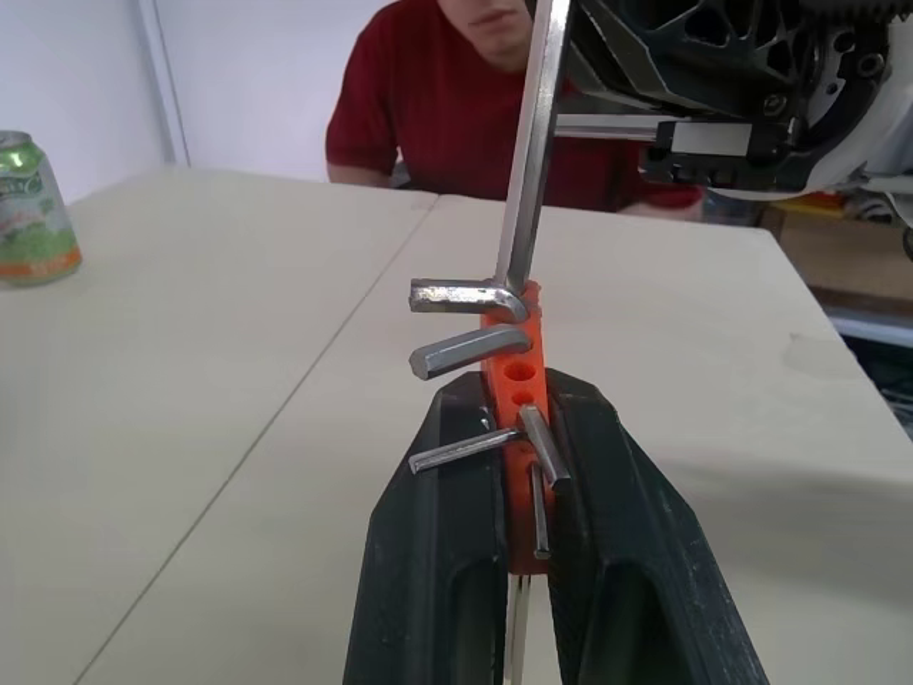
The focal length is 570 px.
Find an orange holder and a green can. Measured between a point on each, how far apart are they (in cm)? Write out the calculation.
Orange holder: pixel (518, 383), depth: about 7.8 cm
Green can: pixel (30, 210), depth: about 42.0 cm
Difference in the image plane: about 34.8 cm
Depth difference = 42.0 - 7.8 = 34.2 cm
Total distance = sqrt(difference in the image plane^2 + depth difference^2) = sqrt(34.8^2 + 34.2^2) = 48.8 cm
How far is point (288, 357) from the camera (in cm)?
38.4
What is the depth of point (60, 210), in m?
0.445
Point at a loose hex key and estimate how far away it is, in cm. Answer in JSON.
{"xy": [532, 157], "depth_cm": 7.3}
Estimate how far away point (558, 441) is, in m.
0.073
